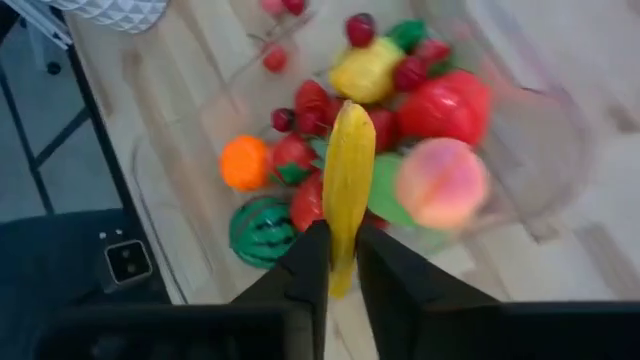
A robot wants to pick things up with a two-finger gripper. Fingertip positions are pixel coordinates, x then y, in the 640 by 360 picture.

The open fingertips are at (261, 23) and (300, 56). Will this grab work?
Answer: No

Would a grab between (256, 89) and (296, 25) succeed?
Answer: Yes

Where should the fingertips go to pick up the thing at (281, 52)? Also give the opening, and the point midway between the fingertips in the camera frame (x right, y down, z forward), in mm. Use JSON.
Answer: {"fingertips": [[261, 89], [297, 31]], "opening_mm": 63, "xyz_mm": [-37, -112, 308]}

